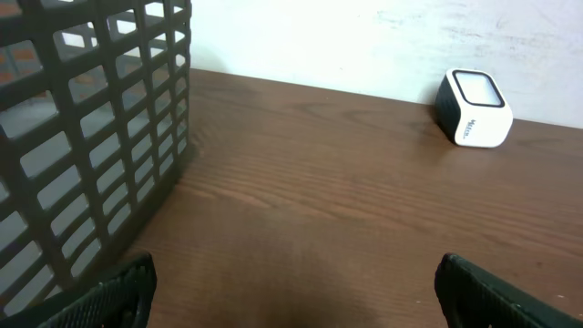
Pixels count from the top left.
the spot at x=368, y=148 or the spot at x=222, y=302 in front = the spot at x=222, y=302
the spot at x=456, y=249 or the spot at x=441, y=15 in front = the spot at x=456, y=249
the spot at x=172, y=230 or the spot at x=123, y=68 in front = the spot at x=123, y=68
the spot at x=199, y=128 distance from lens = 44 centimetres
